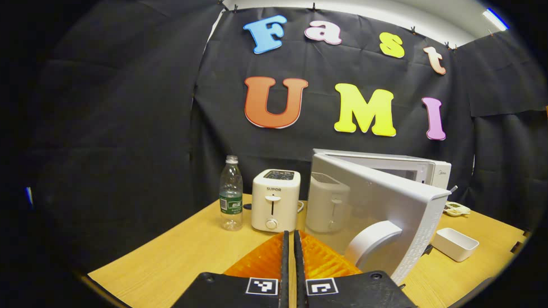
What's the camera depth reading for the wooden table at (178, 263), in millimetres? around 236 millimeters
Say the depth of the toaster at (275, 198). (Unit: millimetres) around 399 millimeters
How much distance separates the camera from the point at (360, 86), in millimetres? around 754 millimeters
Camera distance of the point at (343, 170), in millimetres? around 218 millimeters
